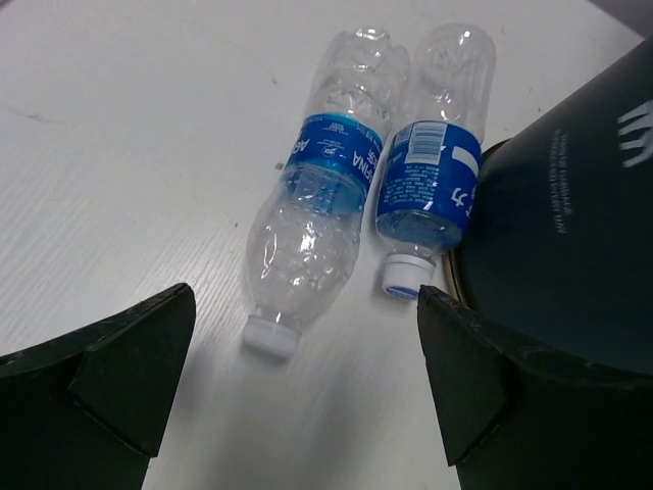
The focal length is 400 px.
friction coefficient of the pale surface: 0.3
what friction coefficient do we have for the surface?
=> The friction coefficient given for the pale surface is 0.3.
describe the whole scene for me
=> Two clear bottles with blue labels and white caps lie side by side on a pale, slightly dirty surface. A large dark rounded object with light lettering takes up the right side. Two black gripper fingers reach in from the bottom corners.
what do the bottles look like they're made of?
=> They look like clear, thin plastic.
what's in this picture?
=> Two empty plastic bottles with blue labels lie on a pale surface next to a dark rounded object, with black gripper fingers in the foreground.
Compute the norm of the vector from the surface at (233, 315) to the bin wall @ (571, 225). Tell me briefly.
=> That's roughly 19.7 cm.
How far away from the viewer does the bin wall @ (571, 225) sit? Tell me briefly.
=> Maybe 20.1 cm.
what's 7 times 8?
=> 7 times 8 is 56.
